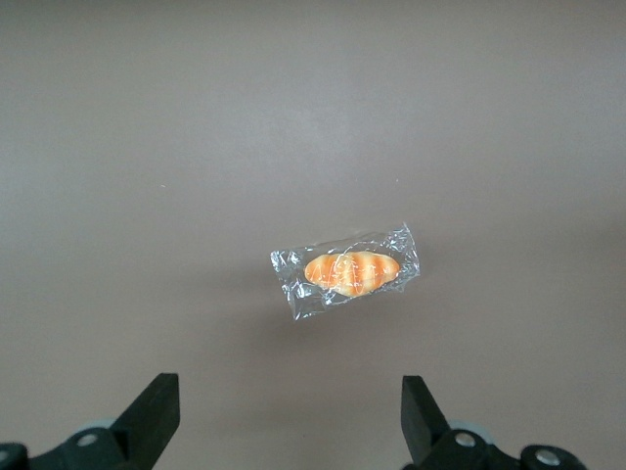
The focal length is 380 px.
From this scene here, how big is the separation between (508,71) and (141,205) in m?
0.553

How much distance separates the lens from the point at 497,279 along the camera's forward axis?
1.853 feet

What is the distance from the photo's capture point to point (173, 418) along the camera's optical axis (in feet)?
0.471

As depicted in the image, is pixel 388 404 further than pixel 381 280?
Yes

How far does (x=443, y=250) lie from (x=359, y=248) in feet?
0.411

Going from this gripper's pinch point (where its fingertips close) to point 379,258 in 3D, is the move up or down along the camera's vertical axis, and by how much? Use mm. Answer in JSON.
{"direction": "up", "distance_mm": 27}

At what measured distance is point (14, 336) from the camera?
576 mm

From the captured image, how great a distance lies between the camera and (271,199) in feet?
1.799

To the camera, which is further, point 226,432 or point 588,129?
point 226,432

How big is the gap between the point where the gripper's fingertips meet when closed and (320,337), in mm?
423

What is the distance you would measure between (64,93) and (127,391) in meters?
0.448

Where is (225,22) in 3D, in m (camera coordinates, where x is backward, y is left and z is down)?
(-0.517, 0.124, -0.299)

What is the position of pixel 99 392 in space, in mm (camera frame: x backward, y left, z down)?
(-588, 338, 237)

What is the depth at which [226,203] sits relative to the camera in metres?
0.549

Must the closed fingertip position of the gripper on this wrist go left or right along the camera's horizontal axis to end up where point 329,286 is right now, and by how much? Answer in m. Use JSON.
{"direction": "right", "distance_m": 0.031}

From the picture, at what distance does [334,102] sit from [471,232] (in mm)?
274

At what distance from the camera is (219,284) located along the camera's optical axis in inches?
22.26

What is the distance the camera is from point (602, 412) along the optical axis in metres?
0.591

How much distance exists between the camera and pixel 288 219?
0.552 m

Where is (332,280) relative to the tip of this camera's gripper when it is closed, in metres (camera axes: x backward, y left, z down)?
(-0.378, -0.035, 0.005)

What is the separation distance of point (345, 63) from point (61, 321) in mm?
568

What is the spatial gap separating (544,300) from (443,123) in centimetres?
30.5

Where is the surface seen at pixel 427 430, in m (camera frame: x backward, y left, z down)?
(-0.110, -0.033, 0.056)

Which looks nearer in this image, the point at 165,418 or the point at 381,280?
the point at 165,418

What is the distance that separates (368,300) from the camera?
1.862 ft
